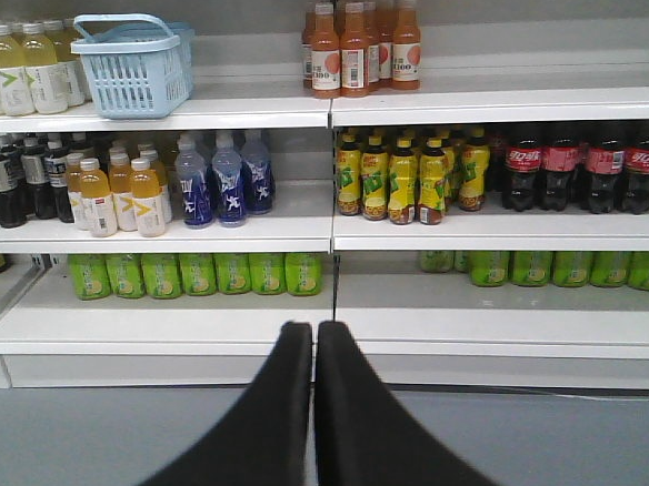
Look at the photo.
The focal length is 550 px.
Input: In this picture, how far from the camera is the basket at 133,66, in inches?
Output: 42.2
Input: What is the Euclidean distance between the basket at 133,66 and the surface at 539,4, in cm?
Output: 96.5
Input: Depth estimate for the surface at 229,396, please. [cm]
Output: 139.3
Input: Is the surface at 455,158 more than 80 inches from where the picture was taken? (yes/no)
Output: no
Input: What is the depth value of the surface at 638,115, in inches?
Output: 43.6
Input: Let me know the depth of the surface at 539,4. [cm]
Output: 133.8
